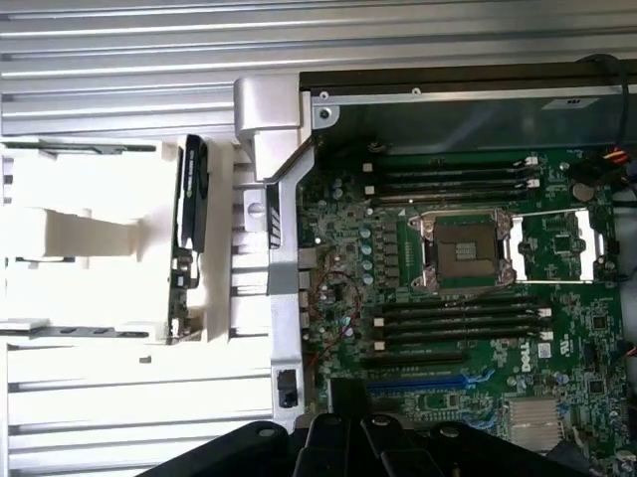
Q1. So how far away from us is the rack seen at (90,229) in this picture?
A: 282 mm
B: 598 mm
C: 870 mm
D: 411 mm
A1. A

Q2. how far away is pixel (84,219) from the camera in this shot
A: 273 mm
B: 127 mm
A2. A

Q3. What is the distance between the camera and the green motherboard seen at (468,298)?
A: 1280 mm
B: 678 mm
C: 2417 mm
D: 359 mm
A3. D

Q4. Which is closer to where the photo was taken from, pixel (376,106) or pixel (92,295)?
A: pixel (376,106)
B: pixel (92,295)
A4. A

